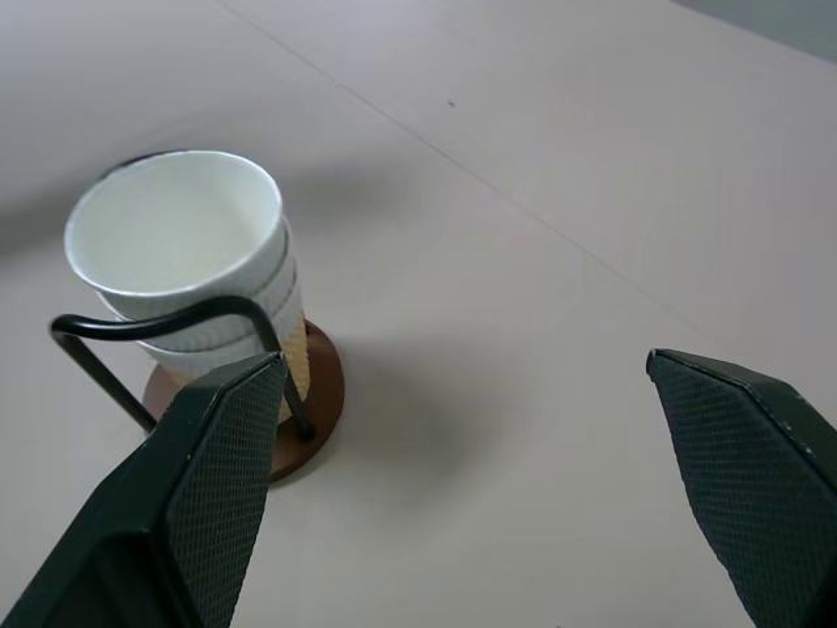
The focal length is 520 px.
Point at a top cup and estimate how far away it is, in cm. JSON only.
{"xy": [178, 229], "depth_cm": 19.4}
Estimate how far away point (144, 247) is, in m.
0.19
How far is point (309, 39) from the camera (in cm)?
49.4
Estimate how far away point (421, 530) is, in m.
0.23
